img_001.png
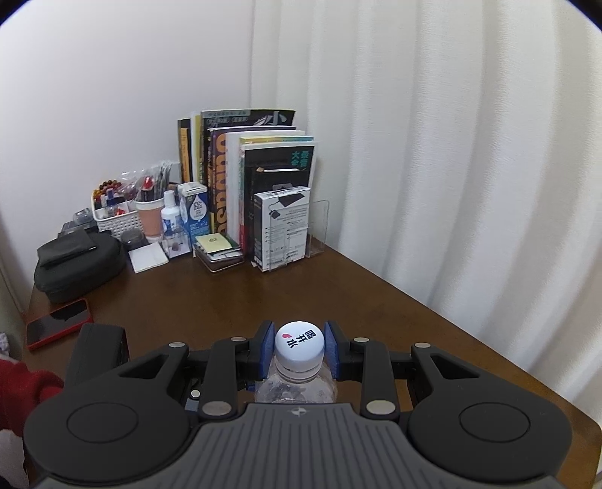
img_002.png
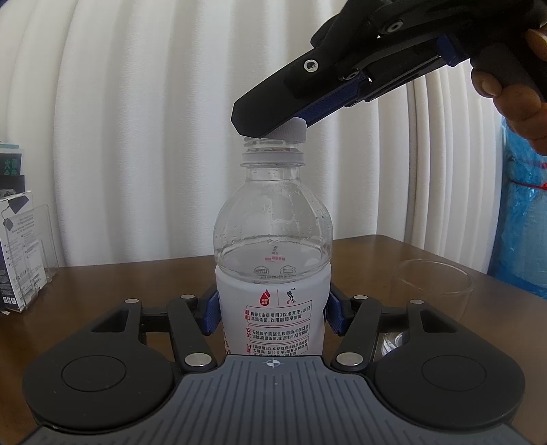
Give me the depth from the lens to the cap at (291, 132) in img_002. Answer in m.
About 0.100 m.
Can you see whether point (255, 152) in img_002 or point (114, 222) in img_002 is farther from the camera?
Point (114, 222) in img_002 is further away.
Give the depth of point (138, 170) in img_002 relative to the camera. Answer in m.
I'd say 0.414 m.
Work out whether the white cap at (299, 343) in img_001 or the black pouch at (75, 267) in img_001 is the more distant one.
The black pouch is deeper.
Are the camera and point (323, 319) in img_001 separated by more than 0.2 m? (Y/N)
Y.
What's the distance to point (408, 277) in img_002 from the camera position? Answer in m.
It's about 0.198 m away.
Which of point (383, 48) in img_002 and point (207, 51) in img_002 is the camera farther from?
Point (207, 51) in img_002, it's more distant.
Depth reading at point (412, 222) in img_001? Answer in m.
Somewhere near 0.473 m.
